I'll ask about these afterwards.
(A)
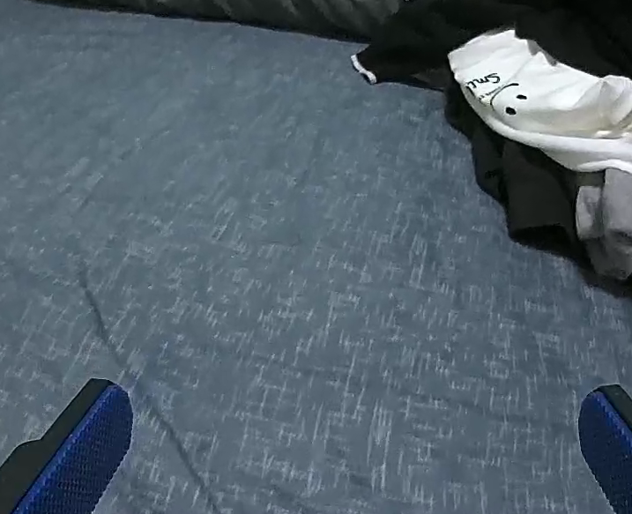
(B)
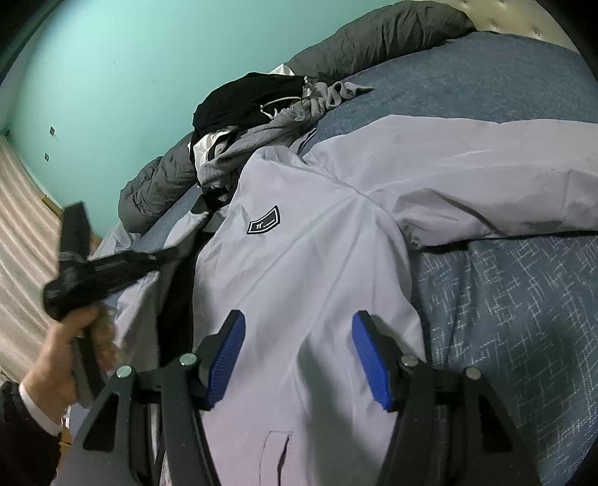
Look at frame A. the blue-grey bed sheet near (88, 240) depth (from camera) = 34.9 centimeters
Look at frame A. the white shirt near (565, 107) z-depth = 38.9 centimeters
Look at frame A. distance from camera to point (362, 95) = 54.9 centimeters
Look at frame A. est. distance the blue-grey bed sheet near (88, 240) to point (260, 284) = 12.3 centimeters
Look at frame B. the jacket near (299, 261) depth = 18.0 centimeters
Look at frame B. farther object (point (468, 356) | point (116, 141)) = point (116, 141)
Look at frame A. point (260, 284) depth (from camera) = 34.1 centimeters
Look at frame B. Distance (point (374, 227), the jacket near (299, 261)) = 6.5 centimeters
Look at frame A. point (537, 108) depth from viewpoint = 40.8 centimeters
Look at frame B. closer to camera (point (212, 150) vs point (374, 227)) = point (374, 227)
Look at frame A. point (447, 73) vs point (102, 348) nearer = point (102, 348)
